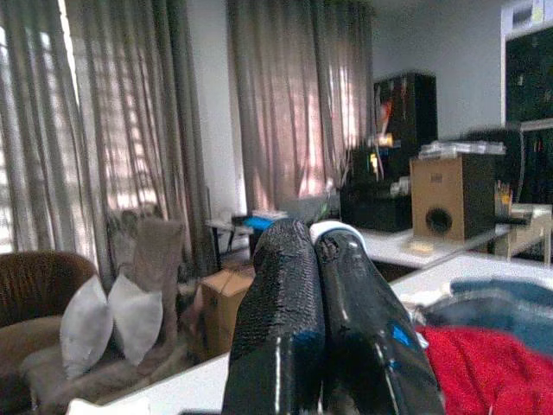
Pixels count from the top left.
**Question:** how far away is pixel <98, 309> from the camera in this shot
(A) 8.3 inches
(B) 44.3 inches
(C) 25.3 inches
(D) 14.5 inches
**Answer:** B

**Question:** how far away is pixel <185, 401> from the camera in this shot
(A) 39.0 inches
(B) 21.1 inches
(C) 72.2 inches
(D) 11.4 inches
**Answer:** B

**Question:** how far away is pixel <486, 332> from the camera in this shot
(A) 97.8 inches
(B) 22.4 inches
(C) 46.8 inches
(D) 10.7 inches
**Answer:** B

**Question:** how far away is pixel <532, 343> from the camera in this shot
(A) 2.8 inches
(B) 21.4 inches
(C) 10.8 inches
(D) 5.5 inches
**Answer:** B

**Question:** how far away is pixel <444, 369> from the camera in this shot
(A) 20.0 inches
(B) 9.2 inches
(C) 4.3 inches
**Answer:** A

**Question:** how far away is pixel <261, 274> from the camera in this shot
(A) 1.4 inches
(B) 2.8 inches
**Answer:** B

